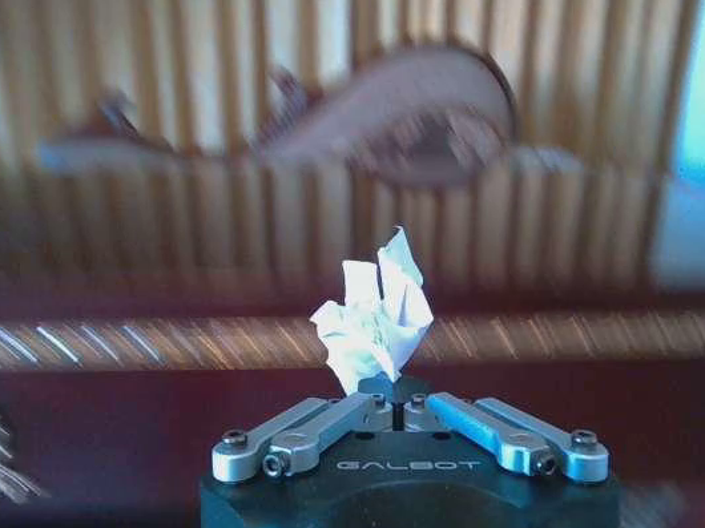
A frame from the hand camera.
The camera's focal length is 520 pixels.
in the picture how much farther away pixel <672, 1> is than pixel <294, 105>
about 28 cm
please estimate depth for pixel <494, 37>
about 219 cm
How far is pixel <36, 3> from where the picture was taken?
about 212 cm
